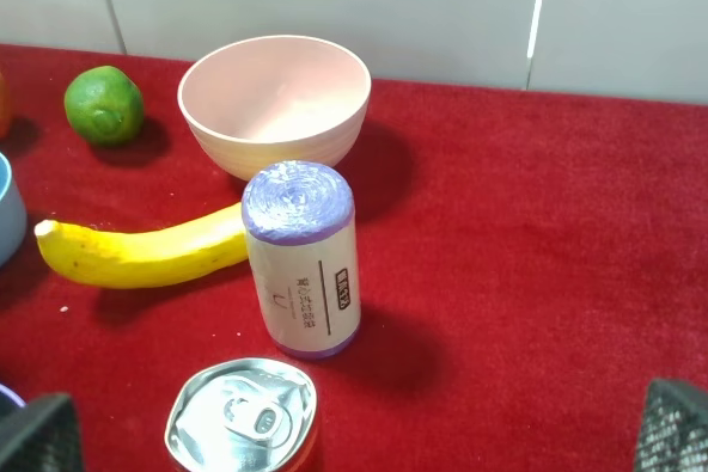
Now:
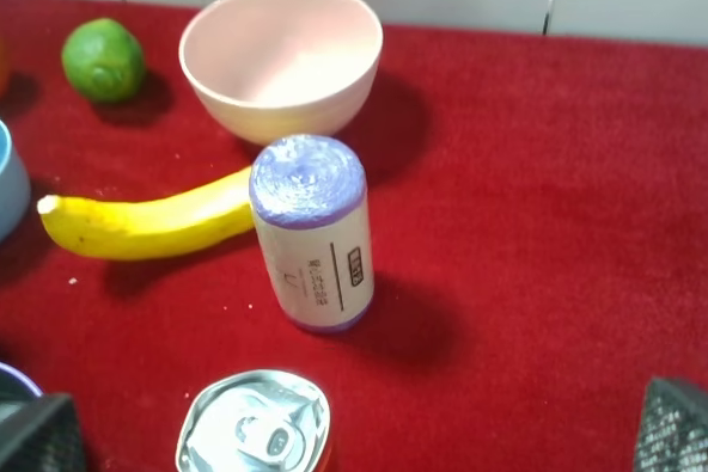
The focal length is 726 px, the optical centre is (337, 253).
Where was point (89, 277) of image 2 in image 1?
[80, 306]
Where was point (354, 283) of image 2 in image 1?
[341, 307]
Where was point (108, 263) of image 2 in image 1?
[100, 291]
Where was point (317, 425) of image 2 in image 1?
[304, 408]
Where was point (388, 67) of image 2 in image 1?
[375, 117]
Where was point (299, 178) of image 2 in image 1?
[290, 199]
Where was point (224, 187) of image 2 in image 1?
[217, 219]
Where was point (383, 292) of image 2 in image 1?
[369, 321]
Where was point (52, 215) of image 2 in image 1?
[48, 238]
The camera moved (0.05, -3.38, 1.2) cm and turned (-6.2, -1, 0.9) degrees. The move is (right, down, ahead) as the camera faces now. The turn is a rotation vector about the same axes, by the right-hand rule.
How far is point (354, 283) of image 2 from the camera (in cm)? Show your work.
Match in image 1: (341, 307)
Lens distortion: small
With the camera's turn undone = (341, 307) rotated by (6.2, 1, -0.9) degrees = (354, 228)
Disparity in y = 228 - 283 = -55 px
Pixels from centre = 228 - 253 = -25 px
Depth = (focal length · move down - pixels from centre · move ahead) / disparity = (726 · (-3.38) - (-25) · 1.2) / (-55) = (-2453.88 - (-30)) / (-55) = -2423.88 / (-55) = 44.1 cm
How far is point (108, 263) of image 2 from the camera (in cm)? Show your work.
Match in image 1: (100, 291)
Lens distortion: small
With the camera's turn undone = (100, 291) rotated by (6.2, 1, -0.9) degrees = (114, 216)
Disparity in y = 216 - 263 = -47 px
Pixels from centre = 216 - 253 = -37 px
Depth = (focal length · move down - pixels from centre · move ahead) / disparity = (726 · (-3.38) - (-37) · 1.2) / (-47) = (-2453.88 - (-44.4)) / (-47) = -2409.48 / (-47) = 51.3 cm
